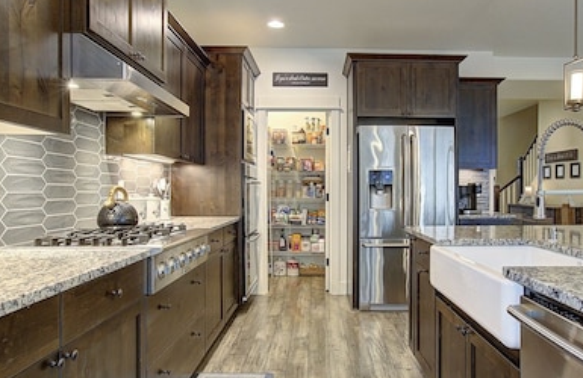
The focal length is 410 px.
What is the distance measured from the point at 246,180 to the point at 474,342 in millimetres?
2709

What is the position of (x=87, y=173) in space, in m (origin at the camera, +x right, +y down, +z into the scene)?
(-1.17, -0.10, 2.53)

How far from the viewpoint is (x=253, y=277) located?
14.0 feet

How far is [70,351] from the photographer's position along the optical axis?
4.29 feet

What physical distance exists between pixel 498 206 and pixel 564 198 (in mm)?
1583

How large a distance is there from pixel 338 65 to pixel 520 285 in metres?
3.70

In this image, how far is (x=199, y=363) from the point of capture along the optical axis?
8.75 feet

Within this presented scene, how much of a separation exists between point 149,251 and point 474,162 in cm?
384

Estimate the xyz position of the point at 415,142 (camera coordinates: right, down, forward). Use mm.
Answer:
(1201, -446, 3847)

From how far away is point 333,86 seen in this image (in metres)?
4.50

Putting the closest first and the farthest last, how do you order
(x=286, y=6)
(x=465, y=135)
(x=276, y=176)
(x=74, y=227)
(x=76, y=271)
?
(x=76, y=271) < (x=74, y=227) < (x=286, y=6) < (x=465, y=135) < (x=276, y=176)

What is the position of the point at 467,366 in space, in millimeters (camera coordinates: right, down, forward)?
(717, 718, 1637)

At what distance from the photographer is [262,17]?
3.67 m

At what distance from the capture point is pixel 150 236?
2113 mm

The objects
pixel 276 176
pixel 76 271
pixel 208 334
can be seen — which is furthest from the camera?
pixel 276 176

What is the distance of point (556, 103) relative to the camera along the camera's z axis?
6.29 meters

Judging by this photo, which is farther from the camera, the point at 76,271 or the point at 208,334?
the point at 208,334

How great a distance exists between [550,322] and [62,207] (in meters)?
2.27

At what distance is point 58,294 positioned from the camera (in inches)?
49.0

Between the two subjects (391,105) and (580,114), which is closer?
(391,105)

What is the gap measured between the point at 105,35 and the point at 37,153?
695 mm

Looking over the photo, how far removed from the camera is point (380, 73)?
395cm
